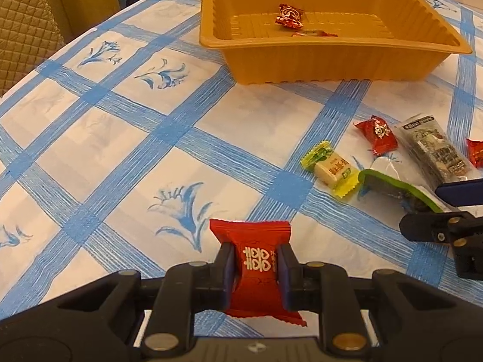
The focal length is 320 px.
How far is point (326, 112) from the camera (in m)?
0.291
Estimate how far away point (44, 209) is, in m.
0.232
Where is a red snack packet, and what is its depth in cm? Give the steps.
Pixel: (375, 129)
Opposite edges: (368, 119), (388, 151)
Span in pixels = √((388 - 368)² + (151 - 119)²) = 38 px
Actual span ≈ 3.2 cm
Distance = focal length × actual span / span in pixels = 320 × 3.2 / 38 = 26.9 cm
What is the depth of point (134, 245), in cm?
21.7
